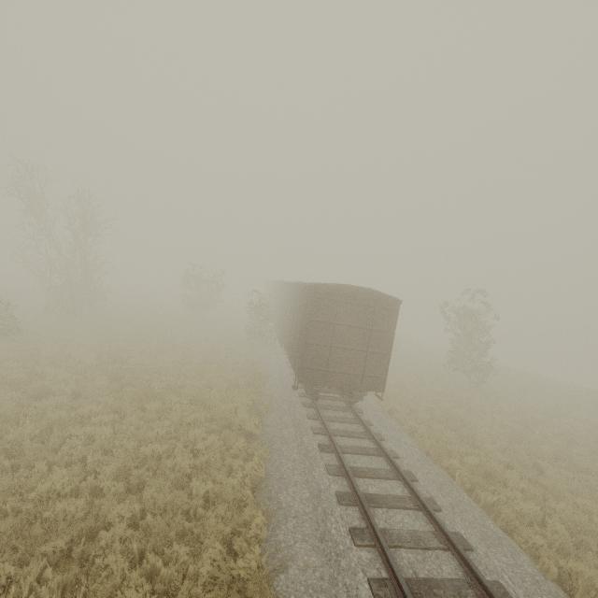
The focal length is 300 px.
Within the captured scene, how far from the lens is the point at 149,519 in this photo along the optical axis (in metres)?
5.96

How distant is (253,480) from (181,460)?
2076 mm

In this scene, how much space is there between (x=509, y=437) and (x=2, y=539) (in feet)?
55.5

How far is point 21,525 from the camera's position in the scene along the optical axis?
5113 mm

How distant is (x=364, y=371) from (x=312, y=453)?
12.6ft

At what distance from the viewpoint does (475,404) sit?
1700 cm

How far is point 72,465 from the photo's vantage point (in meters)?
6.94

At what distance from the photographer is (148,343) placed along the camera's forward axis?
1819cm

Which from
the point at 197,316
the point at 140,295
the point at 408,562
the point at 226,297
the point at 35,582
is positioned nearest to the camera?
the point at 35,582

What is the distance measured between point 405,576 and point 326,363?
6.51 metres

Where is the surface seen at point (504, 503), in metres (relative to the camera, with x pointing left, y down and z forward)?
(-5.71, 5.68, 8.32)

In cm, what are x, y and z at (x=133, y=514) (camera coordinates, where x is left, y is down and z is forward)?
(340, 442, 614)

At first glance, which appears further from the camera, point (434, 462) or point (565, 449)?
point (565, 449)

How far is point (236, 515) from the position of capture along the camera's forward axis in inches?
250

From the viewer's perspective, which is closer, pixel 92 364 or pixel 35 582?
pixel 35 582

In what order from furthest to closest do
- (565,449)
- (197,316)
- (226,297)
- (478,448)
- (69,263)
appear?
(226,297) > (197,316) > (69,263) > (565,449) > (478,448)

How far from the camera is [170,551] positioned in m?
5.27

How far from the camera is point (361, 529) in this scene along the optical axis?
236 inches

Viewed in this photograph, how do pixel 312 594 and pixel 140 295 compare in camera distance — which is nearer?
pixel 312 594

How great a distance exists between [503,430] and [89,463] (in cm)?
1632

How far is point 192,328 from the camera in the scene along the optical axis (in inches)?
964

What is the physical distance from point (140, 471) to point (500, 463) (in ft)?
39.4
